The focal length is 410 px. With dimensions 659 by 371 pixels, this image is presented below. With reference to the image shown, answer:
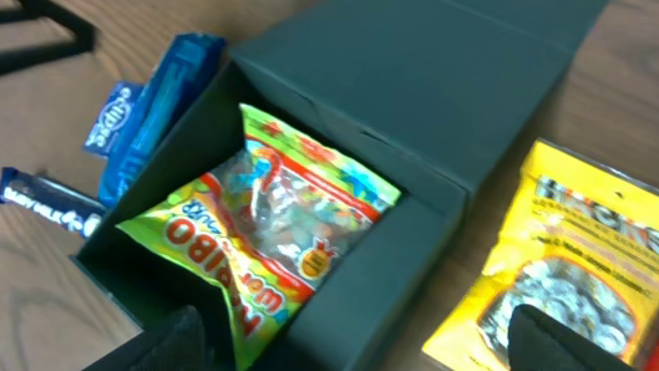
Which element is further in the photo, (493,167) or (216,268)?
(216,268)

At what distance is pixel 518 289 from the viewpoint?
0.818 feet

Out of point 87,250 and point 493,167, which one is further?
point 87,250

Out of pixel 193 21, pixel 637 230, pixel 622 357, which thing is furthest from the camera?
pixel 193 21

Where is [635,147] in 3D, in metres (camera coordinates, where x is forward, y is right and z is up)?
(0.280, 0.223, 0.028)

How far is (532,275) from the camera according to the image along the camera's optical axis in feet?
0.819

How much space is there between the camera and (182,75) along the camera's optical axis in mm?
360

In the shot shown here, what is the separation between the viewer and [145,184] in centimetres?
29.4

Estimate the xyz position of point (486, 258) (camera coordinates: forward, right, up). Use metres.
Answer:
(0.285, 0.114, -0.053)

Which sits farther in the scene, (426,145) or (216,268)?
(216,268)

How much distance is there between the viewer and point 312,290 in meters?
0.299

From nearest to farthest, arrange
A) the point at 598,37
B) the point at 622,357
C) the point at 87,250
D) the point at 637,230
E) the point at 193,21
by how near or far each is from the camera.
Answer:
1. the point at 622,357
2. the point at 637,230
3. the point at 87,250
4. the point at 598,37
5. the point at 193,21

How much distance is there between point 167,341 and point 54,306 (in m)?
0.369

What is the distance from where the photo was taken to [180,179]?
1.034 feet

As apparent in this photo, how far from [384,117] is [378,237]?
9.5 cm

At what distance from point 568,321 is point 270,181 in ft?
0.741

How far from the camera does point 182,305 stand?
329 millimetres

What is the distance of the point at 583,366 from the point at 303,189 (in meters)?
0.259

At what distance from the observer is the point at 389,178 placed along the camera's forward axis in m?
0.307

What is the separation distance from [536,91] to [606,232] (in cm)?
10.6

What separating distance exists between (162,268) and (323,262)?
0.143 meters

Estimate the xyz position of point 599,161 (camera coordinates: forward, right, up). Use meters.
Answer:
(0.284, 0.198, 0.018)

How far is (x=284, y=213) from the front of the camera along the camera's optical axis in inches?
12.24
